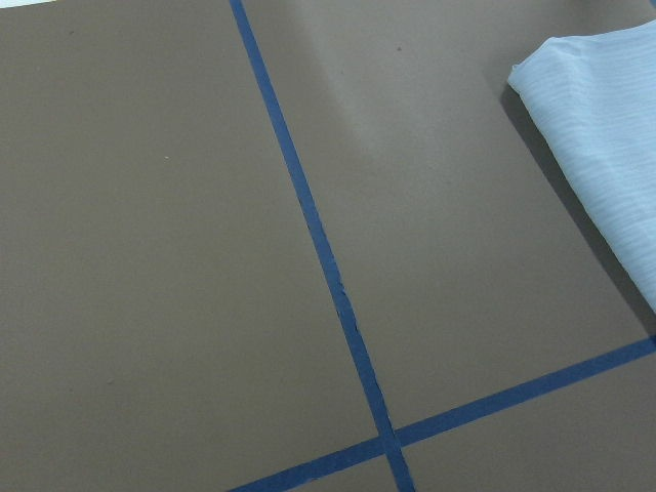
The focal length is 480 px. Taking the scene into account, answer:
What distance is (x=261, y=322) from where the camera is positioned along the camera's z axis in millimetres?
299

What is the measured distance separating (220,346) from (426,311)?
0.436 feet

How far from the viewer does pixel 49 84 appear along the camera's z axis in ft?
1.177

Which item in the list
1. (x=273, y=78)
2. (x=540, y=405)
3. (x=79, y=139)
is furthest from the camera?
(x=273, y=78)

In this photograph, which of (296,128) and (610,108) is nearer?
(296,128)

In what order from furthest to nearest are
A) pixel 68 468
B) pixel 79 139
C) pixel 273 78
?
pixel 273 78
pixel 79 139
pixel 68 468

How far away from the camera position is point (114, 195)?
326 mm

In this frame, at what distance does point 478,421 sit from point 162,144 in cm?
28.3

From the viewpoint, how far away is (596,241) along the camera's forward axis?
34.7 centimetres

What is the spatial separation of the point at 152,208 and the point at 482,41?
31.5cm

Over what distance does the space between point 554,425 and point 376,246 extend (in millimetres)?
156

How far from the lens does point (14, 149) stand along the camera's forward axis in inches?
13.15

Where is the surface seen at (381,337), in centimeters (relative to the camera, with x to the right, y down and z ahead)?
(3.4, 5.6, 30.2)

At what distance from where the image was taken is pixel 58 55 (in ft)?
1.215

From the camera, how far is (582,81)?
1.279ft

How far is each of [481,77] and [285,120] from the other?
173mm

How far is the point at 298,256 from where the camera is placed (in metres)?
0.319

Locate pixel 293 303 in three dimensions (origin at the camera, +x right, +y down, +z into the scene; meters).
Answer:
(-0.022, 0.035, 0.306)

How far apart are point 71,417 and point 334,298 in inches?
6.57

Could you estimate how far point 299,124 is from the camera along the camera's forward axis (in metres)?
0.364

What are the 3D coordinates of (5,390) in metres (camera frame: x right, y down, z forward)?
(-0.184, 0.081, 0.271)

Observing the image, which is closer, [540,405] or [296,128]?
[540,405]

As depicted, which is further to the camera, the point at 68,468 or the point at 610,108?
the point at 610,108
